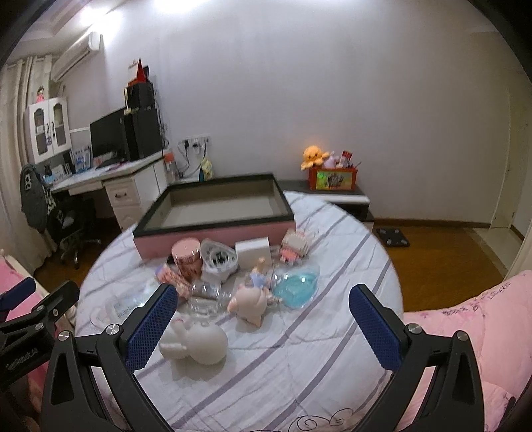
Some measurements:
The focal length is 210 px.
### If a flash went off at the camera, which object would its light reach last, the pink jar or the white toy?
the pink jar

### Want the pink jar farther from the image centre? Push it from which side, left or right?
right

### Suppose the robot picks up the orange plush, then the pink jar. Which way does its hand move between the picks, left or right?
left

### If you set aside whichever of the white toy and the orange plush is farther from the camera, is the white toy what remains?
yes

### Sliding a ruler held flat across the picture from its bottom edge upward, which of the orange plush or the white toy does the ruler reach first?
the white toy

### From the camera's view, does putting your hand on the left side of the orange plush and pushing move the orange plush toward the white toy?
no

